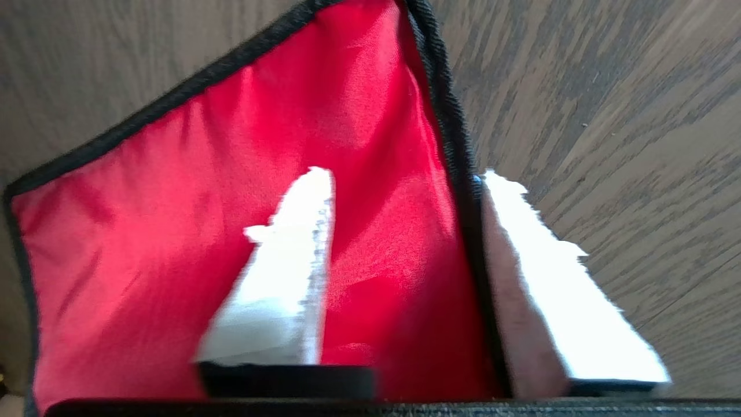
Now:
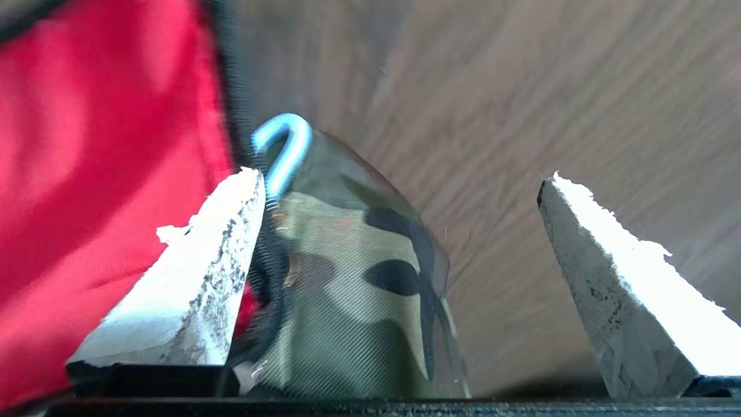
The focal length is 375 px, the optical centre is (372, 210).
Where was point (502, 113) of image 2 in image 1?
[718, 181]
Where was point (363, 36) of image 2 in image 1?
[572, 93]
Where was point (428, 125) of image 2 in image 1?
[621, 188]
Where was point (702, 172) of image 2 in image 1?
out of view
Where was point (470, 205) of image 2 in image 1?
[647, 276]
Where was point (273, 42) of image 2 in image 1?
[471, 96]
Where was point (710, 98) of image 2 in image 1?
out of view
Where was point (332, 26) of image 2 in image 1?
[540, 81]
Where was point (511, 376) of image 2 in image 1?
out of view
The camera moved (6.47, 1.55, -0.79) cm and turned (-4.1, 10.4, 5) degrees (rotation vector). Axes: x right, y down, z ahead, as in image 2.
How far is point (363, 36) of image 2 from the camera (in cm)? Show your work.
In image 1: (572, 93)
Lens distortion: small
Corrected for the turn = (572, 93) rotated by (4.1, -10.4, -5) degrees = (484, 59)
Shift in x = 484 − 363 = 121 px
Pixels from centre = 484 − 372 = 112 px
Depth = (focal length × move right − pixels from centre × move ahead) / shift = (375 × 6.47 − 112 × (-0.79)) / 121 = (2426.25 − (-88.48)) / 121 = 2514.73 / 121 = 20.8 cm
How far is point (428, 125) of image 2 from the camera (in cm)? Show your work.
In image 1: (621, 188)
Lens distortion: small
Corrected for the turn = (621, 188) rotated by (4.1, -10.4, -5) degrees = (531, 147)
Shift in x = 531 − 428 = 103 px
Pixels from centre = 531 − 372 = 159 px
Depth = (focal length × move right − pixels from centre × move ahead) / shift = (375 × 6.47 − 159 × (-0.79)) / 103 = (2426.25 − (-125.61)) / 103 = 2551.86 / 103 = 24.8 cm
